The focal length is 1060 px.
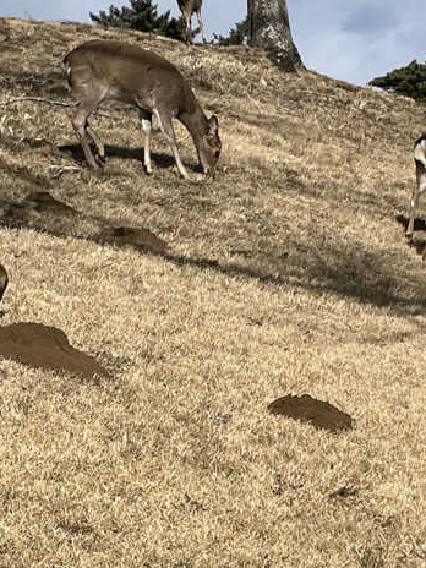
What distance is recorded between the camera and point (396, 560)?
265 inches

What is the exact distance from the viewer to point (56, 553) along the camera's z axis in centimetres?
608

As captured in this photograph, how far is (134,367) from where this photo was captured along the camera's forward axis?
29.2ft

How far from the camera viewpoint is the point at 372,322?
1181cm

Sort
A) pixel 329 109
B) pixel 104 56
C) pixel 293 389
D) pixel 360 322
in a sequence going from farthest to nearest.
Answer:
pixel 329 109, pixel 104 56, pixel 360 322, pixel 293 389

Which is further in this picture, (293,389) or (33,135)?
(33,135)

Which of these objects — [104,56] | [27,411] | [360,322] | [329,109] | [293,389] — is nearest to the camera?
[27,411]

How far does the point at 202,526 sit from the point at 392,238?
384 inches

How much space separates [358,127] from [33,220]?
10580mm

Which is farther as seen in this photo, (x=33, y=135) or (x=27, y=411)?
(x=33, y=135)

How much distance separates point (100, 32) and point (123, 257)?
1362 cm

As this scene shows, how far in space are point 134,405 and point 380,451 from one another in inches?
76.9

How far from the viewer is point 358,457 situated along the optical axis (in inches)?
315

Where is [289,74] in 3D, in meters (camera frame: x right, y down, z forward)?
(1.79, -4.85, 24.82)

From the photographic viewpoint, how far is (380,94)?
25387mm

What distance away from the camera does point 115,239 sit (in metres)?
13.0

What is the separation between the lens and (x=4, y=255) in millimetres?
11401

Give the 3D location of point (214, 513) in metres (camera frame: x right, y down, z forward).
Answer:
(0.01, 1.49, 6.80)

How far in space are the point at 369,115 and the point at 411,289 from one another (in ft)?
33.7

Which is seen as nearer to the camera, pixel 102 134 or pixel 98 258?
pixel 98 258

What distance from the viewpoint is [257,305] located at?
11586mm

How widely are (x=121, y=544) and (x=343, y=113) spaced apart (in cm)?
1762

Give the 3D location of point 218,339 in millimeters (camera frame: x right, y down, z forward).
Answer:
(55, 532, 10080)
